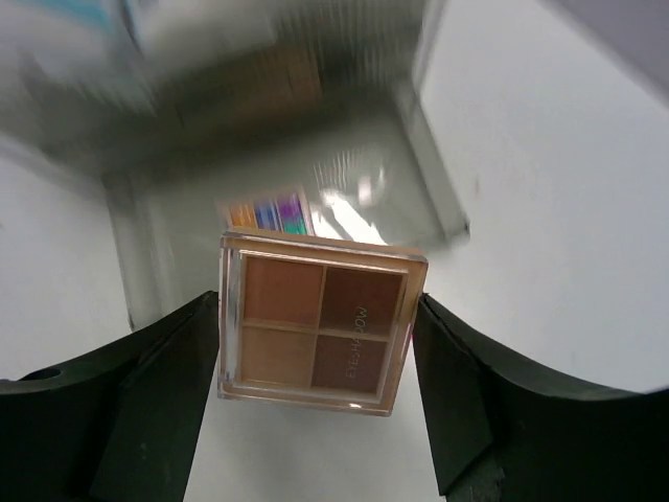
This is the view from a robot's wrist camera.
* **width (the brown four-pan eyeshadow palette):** 0.066 m
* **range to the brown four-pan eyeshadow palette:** 0.139 m
